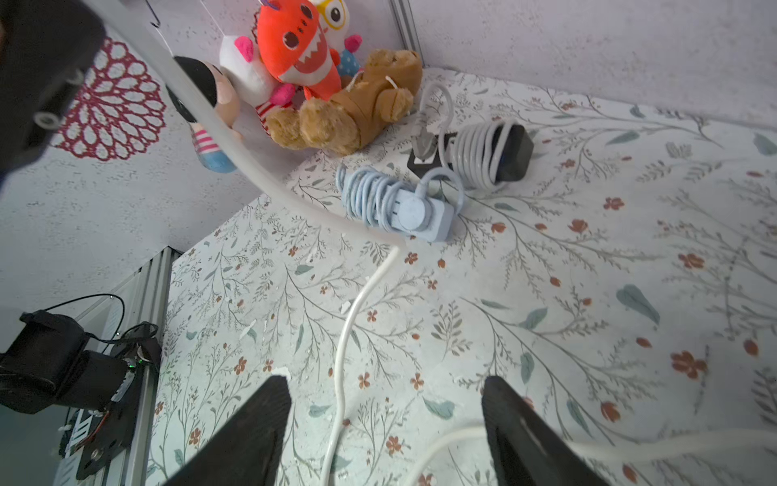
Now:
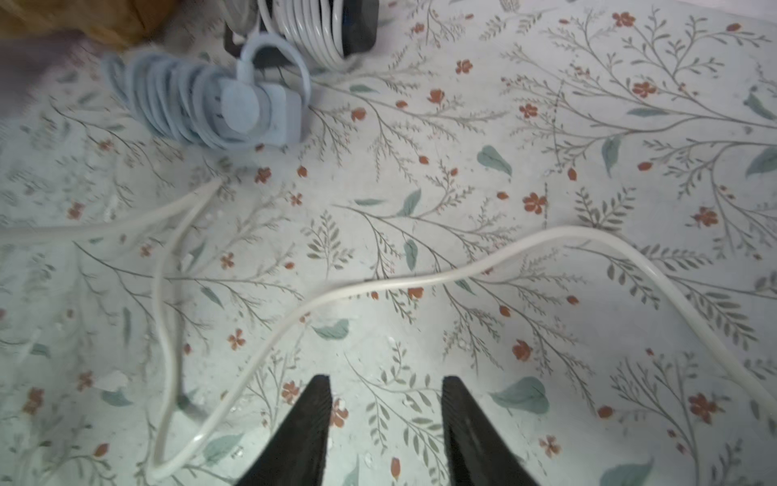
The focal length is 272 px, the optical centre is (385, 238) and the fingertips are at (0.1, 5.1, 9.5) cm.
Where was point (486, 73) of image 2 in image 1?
[639, 213]
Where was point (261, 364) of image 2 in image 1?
[377, 409]
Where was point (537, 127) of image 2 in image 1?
[701, 281]
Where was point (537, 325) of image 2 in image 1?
out of view
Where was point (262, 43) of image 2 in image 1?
[437, 173]
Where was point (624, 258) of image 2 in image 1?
out of view
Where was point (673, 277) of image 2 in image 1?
out of view
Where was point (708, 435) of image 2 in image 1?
out of view
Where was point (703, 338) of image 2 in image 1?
out of view
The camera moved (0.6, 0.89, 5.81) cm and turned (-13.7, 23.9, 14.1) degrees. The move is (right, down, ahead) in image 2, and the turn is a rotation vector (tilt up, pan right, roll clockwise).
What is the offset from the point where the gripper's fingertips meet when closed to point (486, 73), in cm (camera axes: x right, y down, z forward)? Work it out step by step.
In image 1: (639, 213)
Lens distortion: small, but non-square pixels can throw off triangulation
Depth by eye ≈ 25.4 cm
Right of the camera ≈ 9.4 cm
Down from the camera ≈ -14.4 cm
Offset = (right, down, depth) − fingertips = (9.4, -14.4, 25.4) − (0.1, 5.1, 9.5) = (9.3, -19.5, 15.9) cm
Between the fingers? no
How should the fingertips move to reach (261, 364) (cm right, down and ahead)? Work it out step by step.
In image 1: (377, 409)
Lens distortion: small, but non-square pixels can throw off triangulation
Depth by eye ≈ 20.3 cm
Right of the camera ≈ -9.2 cm
Down from the camera ≈ 8.8 cm
Offset = (right, down, depth) − fingertips = (-9.2, 8.8, 20.3) − (0.1, 5.1, 9.5) = (-9.3, 3.7, 10.8) cm
Between the fingers? no
